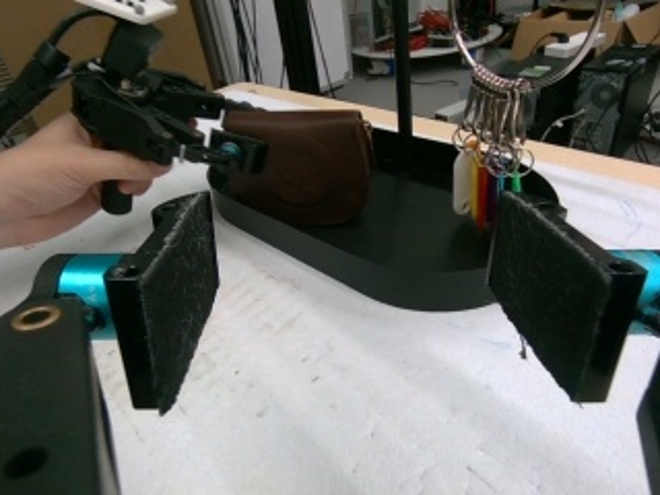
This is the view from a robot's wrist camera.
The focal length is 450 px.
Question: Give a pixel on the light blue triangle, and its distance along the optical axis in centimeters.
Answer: not in view

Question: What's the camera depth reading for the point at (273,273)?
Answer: 31.1 centimeters

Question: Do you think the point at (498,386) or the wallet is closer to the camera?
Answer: the point at (498,386)

